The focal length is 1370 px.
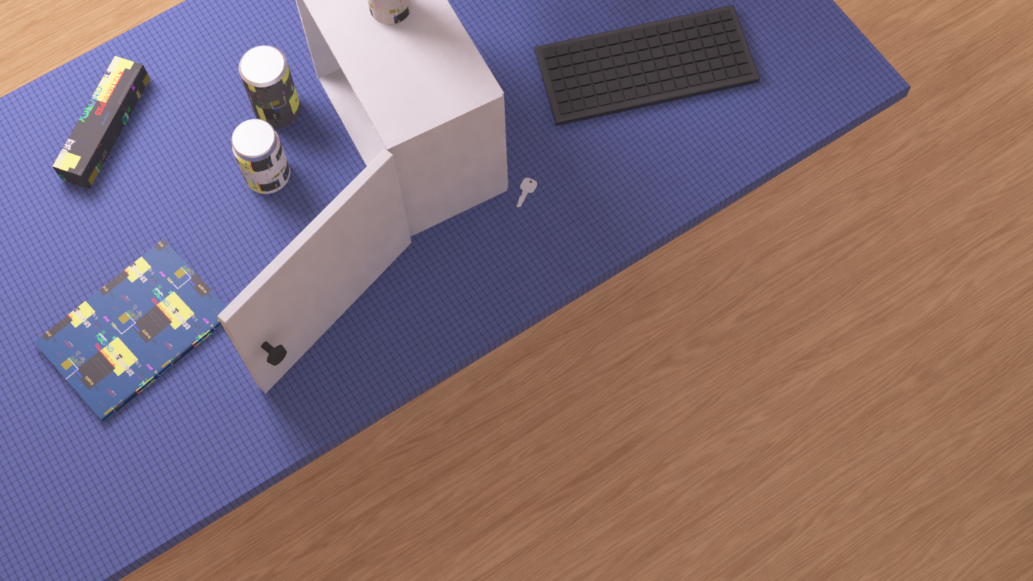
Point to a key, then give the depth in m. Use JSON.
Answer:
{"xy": [526, 189], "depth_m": 1.905}

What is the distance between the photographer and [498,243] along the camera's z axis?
1.877 m

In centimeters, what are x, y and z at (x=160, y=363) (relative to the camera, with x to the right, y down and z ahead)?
(-46.9, 9.7, 180.4)

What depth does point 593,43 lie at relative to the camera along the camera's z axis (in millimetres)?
1984

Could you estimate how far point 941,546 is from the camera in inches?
93.89

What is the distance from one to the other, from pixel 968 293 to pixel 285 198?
53.19 inches

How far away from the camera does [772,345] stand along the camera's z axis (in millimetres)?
2535

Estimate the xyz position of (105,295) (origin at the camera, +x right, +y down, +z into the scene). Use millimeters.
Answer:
(-554, 6, 1843)

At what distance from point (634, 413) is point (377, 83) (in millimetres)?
1011

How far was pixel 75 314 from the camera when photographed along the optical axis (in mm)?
1833

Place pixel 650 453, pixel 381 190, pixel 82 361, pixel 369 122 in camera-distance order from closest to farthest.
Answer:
pixel 381 190 → pixel 82 361 → pixel 369 122 → pixel 650 453

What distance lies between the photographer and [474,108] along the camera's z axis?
5.473 ft

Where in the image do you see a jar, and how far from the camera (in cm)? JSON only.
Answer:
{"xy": [260, 156], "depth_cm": 181.6}

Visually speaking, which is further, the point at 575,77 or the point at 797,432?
the point at 797,432

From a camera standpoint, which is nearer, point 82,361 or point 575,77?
point 82,361

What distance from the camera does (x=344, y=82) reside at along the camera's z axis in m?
1.973

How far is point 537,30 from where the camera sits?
2.010 m

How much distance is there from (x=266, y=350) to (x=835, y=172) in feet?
4.571

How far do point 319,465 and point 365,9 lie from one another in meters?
1.005
